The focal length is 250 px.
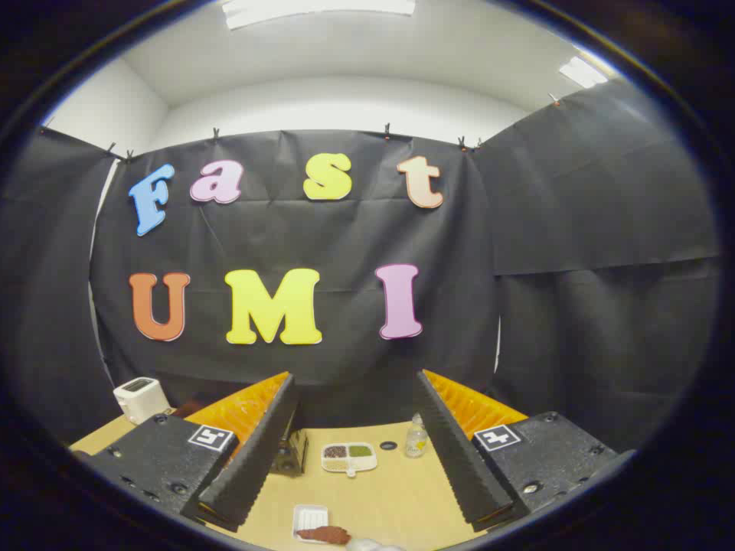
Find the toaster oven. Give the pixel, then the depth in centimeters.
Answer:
(290, 451), 40.4 centimeters

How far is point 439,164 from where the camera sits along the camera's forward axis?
998 millimetres

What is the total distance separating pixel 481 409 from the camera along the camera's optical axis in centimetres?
9.0

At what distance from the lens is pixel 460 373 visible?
2.863 feet

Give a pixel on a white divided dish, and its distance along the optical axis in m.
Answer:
[348, 457], 0.533 m

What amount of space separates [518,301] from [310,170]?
40.21 inches

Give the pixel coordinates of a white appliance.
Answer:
(142,398)

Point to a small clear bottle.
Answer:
(416,438)

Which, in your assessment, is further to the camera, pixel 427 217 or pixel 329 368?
pixel 427 217

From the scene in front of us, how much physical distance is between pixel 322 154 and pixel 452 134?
27.94 inches

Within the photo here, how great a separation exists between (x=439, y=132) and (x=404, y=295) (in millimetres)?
972

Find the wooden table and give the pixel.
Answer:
[397,497]

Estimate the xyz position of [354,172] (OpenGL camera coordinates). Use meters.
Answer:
(-0.048, 0.483, -0.926)

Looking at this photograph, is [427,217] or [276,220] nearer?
[276,220]

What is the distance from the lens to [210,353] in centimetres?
73.9

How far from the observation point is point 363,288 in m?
0.879

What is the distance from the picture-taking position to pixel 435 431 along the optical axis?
9.5 centimetres

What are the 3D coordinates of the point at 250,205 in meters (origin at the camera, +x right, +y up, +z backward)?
(-0.442, 0.309, -0.831)

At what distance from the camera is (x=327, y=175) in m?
0.893

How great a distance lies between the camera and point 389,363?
2.780ft

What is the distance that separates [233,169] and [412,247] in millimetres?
815

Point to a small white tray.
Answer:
[310, 520]
